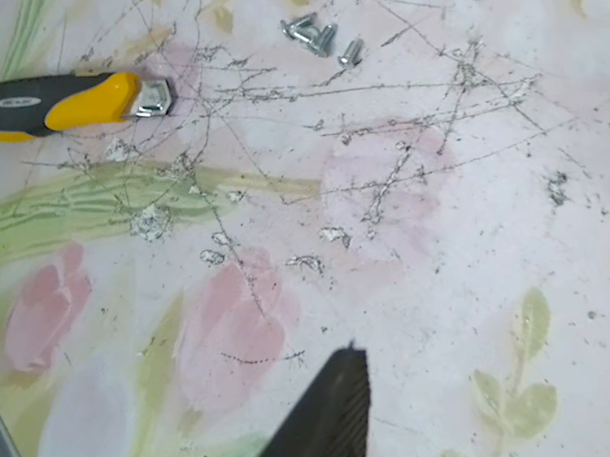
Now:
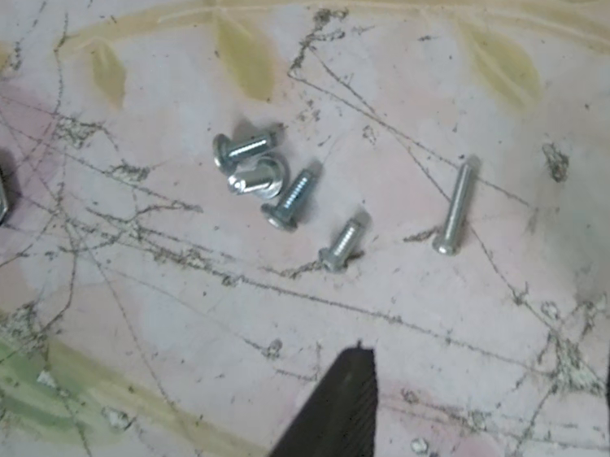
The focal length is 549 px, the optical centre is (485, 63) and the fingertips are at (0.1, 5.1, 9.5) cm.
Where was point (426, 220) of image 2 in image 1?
[391, 32]
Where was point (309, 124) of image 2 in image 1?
[329, 7]
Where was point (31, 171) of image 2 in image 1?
[183, 82]
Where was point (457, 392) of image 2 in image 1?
[416, 110]
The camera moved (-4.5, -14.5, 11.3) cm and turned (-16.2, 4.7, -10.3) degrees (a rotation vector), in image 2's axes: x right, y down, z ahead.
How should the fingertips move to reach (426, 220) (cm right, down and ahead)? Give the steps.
In image 1: (391, 32)
Lens distortion: small
Without the rotation = (391, 32) rotated by (16.2, -4.7, 10.3) degrees = (359, -155)
Disparity in y = -155 − 220 = -375 px
Pixels from centre = -155 − 63 = -218 px
Depth = (focal length × move down − pixels from centre × move ahead) ÷ disparity = (549 × (-14.5) − (-218) × 11.3) ÷ (-375) = (-7960.5 − (-2463.4)) ÷ (-375) = -5497.1 ÷ (-375) = 14.7 cm
Right of the camera ≈ -1.6 cm
Down from the camera ≈ 3.9 cm
Offset = (right, down, depth) − fingertips = (-1.6, 3.9, 14.7) − (0.1, 5.1, 9.5) = (-1.7, -1.2, 5.2) cm
Would the fingertips close on that exact spot? no
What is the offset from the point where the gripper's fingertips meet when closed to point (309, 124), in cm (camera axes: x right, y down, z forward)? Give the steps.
In image 1: (329, 7)
Lens distortion: small
Without the rotation = (329, 7) rotated by (16.2, -4.7, 10.3) degrees = (293, -198)
Disparity in y = -198 − 124 = -322 px
Pixels from centre = -198 − 63 = -261 px
Depth = (focal length × move down − pixels from centre × move ahead) ÷ disparity = (549 × (-14.5) − (-261) × 11.3) ÷ (-322) = (-7960.5 − (-2949.3)) ÷ (-322) = -5011.2 ÷ (-322) = 15.6 cm
Right of the camera = (x − centre x) × depth ÷ focal length = (309 − 485) × 15.6 ÷ 549 = -5.0 cm
Down from the camera = (y − centre y) × depth ÷ focal length = (124 − 63) × 15.6 ÷ 549 = 1.7 cm
Offset = (right, down, depth) − fingertips = (-5.0, 1.7, 15.6) − (0.1, 5.1, 9.5) = (-5.1, -3.4, 6.1) cm
Would the fingertips close on that exact spot? no
